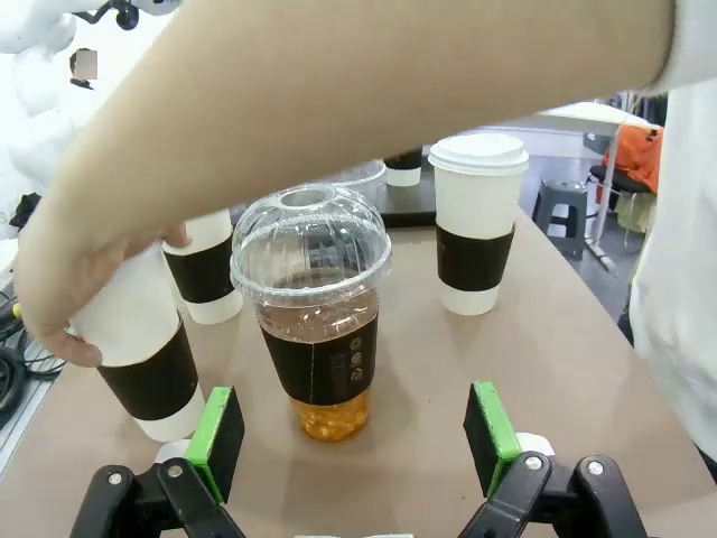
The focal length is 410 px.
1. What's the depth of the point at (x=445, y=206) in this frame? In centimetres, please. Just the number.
34.9
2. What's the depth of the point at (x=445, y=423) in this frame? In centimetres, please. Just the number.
29.0
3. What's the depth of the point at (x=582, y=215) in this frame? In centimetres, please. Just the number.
207.3
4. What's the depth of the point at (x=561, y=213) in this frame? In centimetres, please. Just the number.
229.3
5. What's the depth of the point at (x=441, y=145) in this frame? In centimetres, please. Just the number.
33.3
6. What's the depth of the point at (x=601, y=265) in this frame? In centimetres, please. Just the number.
210.6
